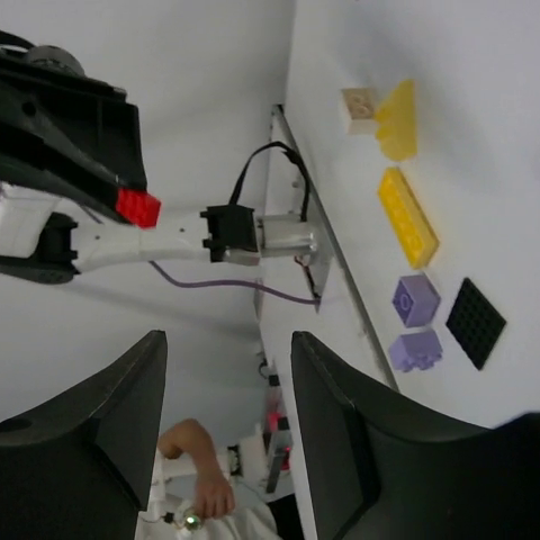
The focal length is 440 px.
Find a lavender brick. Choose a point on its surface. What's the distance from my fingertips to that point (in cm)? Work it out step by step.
Where the fingertips would meet: at (228, 340), depth ≈ 14.9 cm
Lavender brick: at (416, 300), depth ≈ 35.5 cm
Ahead = object depth - fingertip depth = 35.5 - 14.9 = 20.6 cm
Right of the fingertips ≈ 14.8 cm
Down from the fingertips ≈ -0.1 cm
Total distance = √(ahead² + right² + down²) = √(20.6² + 14.8² + (-0.1)²) = 25.4 cm
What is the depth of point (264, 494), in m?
1.237
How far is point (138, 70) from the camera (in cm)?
81.8
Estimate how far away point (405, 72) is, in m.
0.379
